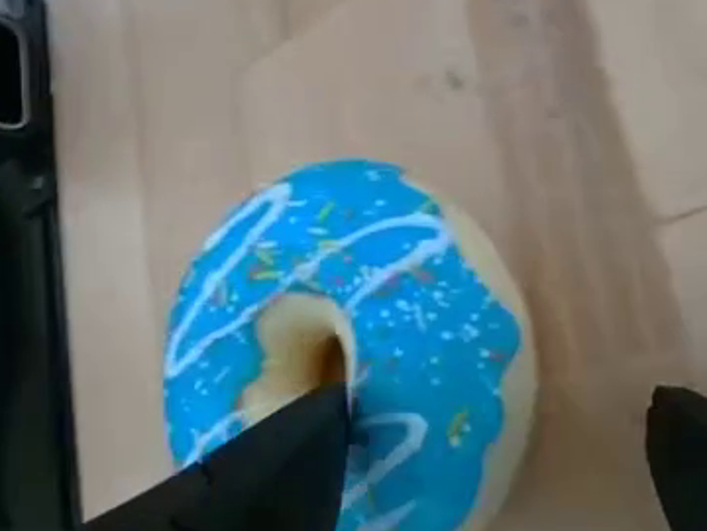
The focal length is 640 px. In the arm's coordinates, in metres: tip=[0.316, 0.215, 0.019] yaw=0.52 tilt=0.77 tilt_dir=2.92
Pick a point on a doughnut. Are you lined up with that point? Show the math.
Doughnut: at (348, 286)
Going straight down, the gripper lands at: (494, 405)
Error right in the image ≈ -0.018 m
Error up in the image ≈ 0.019 m
Image right, in the arm's axes = (cos(yaw), sin(yaw)) = (cos(0.52), sin(0.52)) = (0.868, 0.497)
Image up, in the arm's axes = (-sin(yaw), cos(yaw)) = (-0.497, 0.868)
Move = error right × image right + error up × image up = -0.018 × (0.868, 0.497) + 0.019 × (-0.497, 0.868) = (-0.025, 0.008) m
Target = tip + move = (0.316, 0.215) + (-0.025, 0.008) = (0.291, 0.223) m
Distance to move = √((-0.025)² + 0.008²) = 0.026 m
Lined up (within 0.02 m)? 0.026 ≥ 0.02, so no
